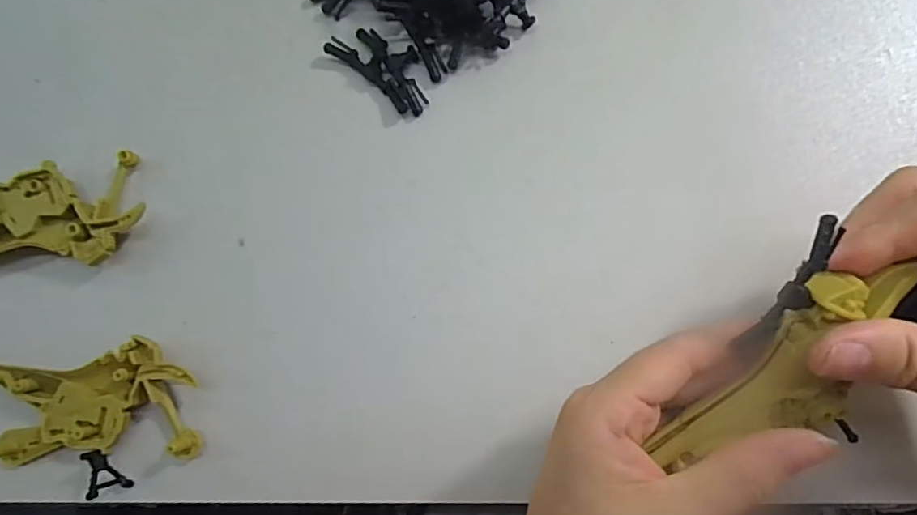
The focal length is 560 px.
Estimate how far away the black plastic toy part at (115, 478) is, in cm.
24.6
